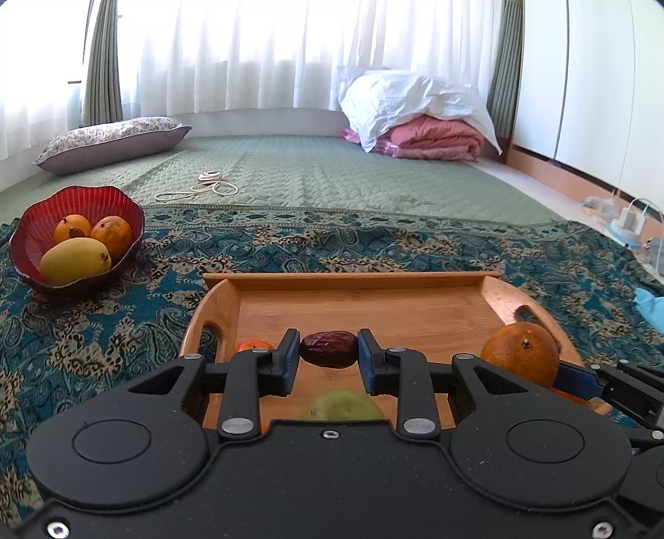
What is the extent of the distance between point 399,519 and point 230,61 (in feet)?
5.532

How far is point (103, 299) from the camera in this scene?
29.7 cm

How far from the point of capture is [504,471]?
41 mm

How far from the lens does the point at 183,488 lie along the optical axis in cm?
3.9

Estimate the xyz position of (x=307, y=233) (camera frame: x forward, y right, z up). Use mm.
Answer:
(462, -35, 43)

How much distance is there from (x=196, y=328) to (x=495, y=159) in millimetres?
1837

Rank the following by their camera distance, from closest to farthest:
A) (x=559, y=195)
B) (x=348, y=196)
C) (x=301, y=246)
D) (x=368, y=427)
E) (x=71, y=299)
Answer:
1. (x=368, y=427)
2. (x=71, y=299)
3. (x=301, y=246)
4. (x=348, y=196)
5. (x=559, y=195)

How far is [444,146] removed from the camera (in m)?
1.239

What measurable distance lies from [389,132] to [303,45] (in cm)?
64.7

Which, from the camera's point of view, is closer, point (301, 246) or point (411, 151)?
point (301, 246)

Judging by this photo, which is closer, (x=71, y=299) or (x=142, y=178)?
(x=71, y=299)

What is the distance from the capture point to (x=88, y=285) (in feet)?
0.927

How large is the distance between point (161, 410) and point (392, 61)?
5.788ft

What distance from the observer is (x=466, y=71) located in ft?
4.660

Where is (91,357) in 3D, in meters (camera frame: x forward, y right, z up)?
(0.223, -0.231, -0.093)

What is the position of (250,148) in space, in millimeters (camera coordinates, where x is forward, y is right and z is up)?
(1174, -324, 460)

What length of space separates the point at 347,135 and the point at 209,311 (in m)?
1.453

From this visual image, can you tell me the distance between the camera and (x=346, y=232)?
1.580ft

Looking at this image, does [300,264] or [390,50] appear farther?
[390,50]

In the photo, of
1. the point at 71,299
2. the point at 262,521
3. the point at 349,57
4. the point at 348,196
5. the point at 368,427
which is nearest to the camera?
the point at 262,521

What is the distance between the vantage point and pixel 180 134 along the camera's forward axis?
3.544ft

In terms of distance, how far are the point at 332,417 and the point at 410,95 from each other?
1.358m

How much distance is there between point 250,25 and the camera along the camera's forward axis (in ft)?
3.835
